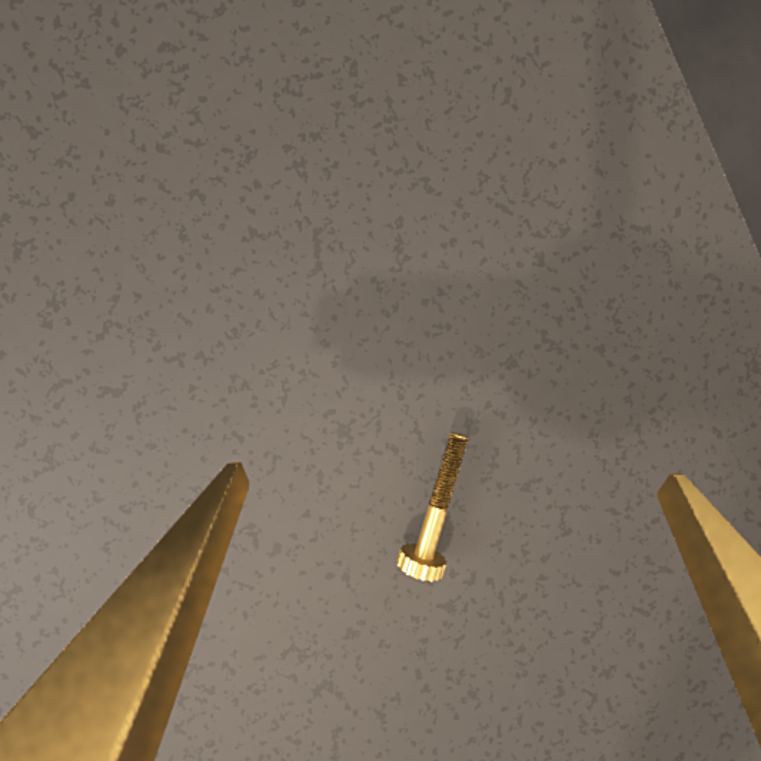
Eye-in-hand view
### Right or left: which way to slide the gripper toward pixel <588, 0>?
Right.

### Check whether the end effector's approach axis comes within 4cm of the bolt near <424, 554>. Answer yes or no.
No.

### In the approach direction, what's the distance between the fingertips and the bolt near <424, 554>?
1.2cm.

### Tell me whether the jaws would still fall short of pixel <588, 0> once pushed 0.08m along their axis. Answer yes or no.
Yes.

